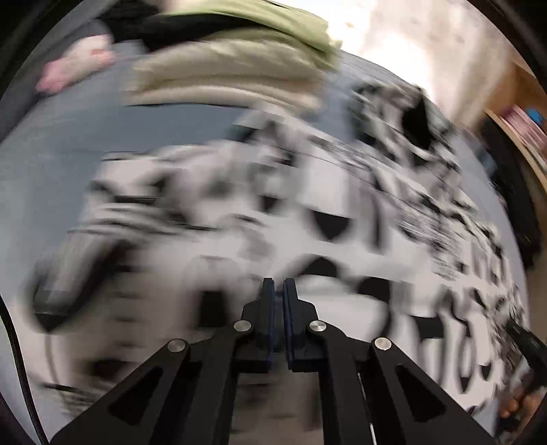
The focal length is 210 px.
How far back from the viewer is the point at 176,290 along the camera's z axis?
10.4cm

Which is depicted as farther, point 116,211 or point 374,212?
point 374,212

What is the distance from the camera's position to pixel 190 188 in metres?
0.139

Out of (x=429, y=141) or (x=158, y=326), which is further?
(x=429, y=141)

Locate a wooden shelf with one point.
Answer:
[523, 147]

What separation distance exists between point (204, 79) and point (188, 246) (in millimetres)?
218

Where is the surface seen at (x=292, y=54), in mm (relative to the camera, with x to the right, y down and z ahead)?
(22, -200, 174)

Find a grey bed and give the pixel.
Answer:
(68, 144)

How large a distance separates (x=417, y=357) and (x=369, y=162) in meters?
0.192

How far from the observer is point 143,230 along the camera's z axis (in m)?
0.116

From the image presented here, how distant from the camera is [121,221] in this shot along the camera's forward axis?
114 millimetres

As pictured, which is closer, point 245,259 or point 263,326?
point 263,326

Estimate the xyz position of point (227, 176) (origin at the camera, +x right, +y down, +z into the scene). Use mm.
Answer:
(-33, -41, 150)

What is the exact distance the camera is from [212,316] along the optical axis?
0.101m

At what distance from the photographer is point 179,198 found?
133 mm

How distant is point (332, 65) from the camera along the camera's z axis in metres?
0.190

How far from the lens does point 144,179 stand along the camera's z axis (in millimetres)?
134

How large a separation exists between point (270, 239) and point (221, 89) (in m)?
0.209

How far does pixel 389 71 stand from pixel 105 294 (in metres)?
1.214
